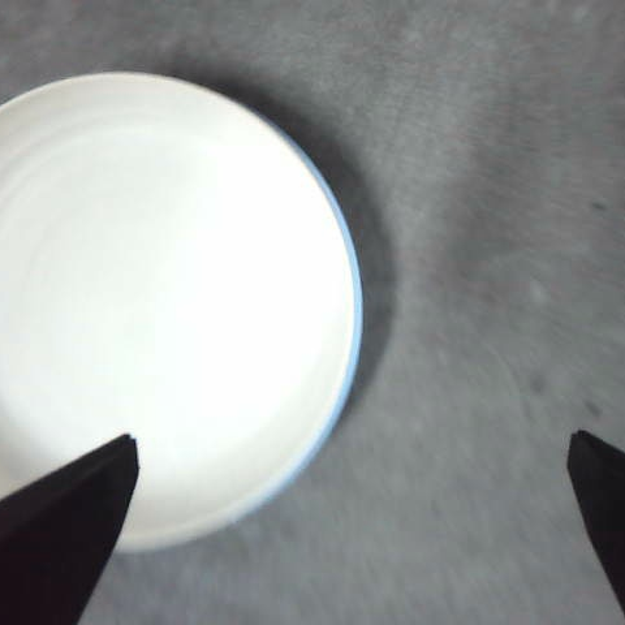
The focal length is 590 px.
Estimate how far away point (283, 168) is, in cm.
23.9
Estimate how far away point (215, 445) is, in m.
0.264
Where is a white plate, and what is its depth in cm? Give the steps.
Position in the image: (134, 298)
Endpoints: (144, 74), (144, 548)
Apparent size = 548 − 74 = 474 px
Physical size ≈ 19.8 cm
Distance from the camera = focal length × physical size / apparent size = 590 × 19.8 / 474 = 24.6 cm
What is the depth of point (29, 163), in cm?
26.5
